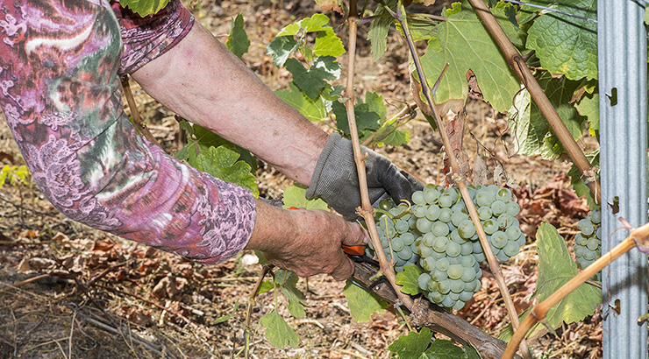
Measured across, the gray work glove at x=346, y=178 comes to 0.10 m.
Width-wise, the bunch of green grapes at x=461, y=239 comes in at 0.12 m.
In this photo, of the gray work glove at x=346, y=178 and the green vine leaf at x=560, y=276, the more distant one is the gray work glove.
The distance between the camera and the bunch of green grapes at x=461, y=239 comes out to 0.99 m.
